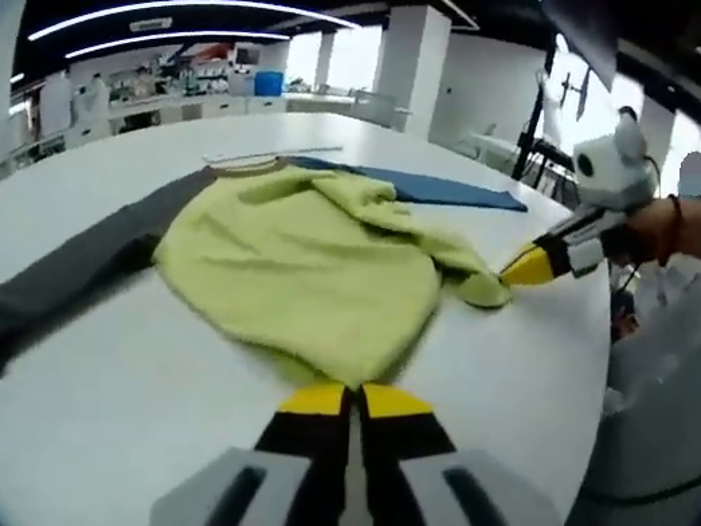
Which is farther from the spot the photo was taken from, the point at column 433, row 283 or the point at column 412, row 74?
point at column 412, row 74
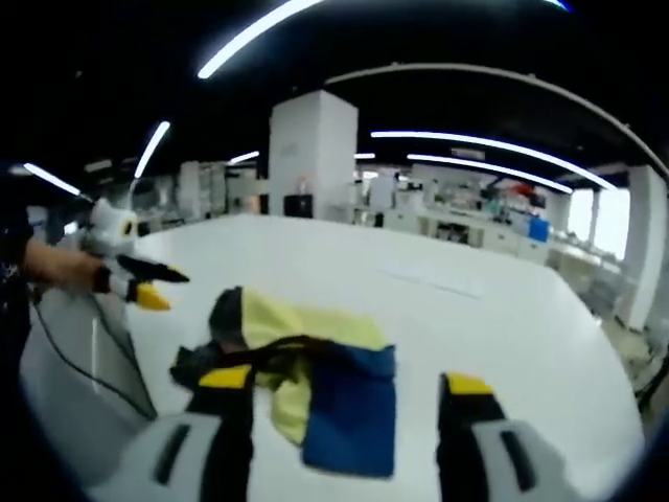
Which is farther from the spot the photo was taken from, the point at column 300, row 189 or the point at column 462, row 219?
point at column 300, row 189
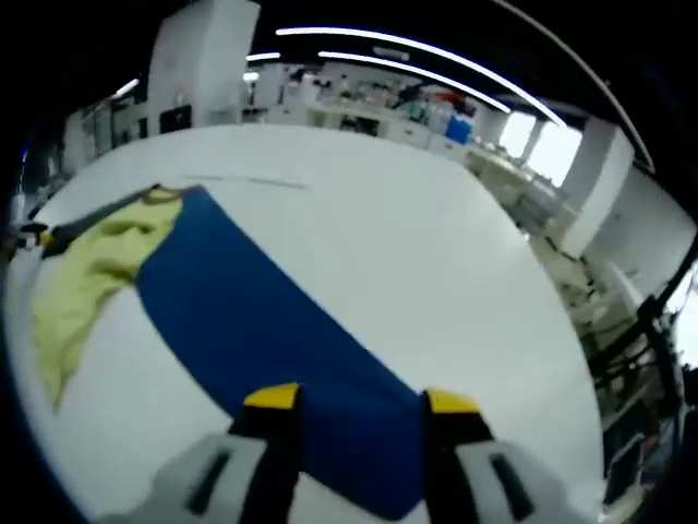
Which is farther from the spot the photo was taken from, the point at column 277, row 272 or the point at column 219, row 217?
point at column 219, row 217
